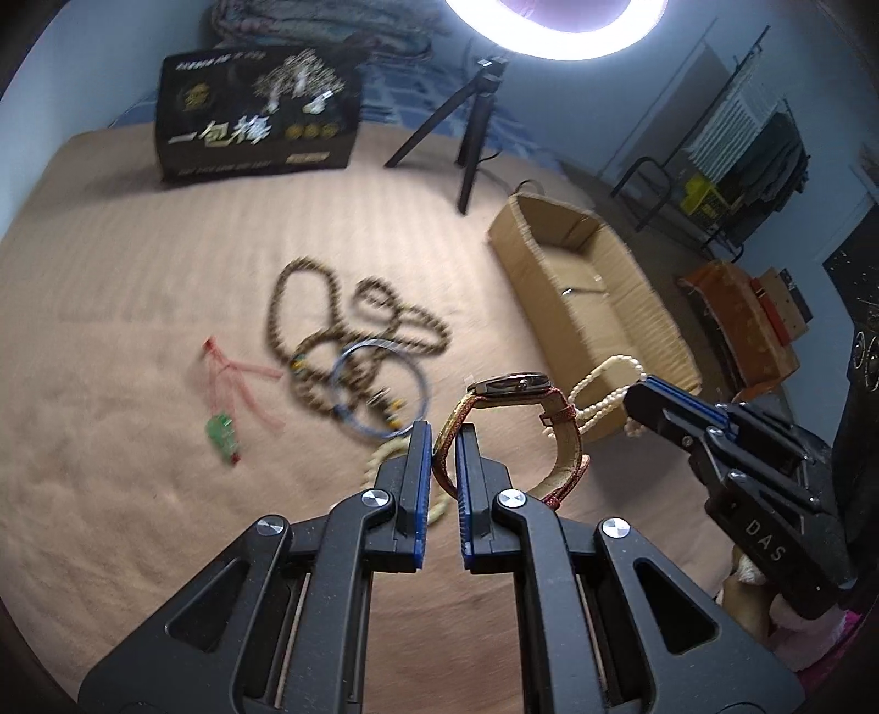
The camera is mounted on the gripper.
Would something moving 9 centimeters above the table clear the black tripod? No.
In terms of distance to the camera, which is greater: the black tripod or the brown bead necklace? black tripod
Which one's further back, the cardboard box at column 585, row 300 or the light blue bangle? cardboard box
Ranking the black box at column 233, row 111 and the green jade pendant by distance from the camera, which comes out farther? black box
